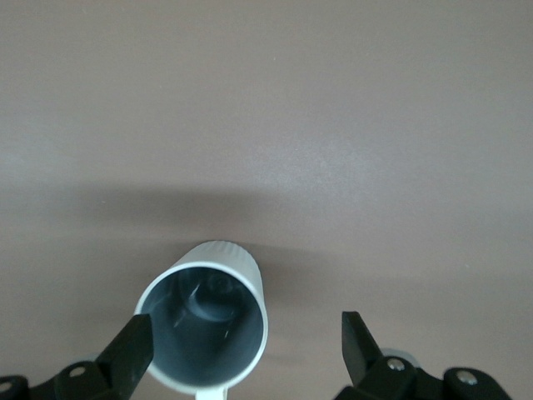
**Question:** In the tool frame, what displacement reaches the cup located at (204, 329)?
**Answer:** Left 40 mm, then down 55 mm, then forward 90 mm.

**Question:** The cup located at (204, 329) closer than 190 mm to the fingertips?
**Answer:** Yep.

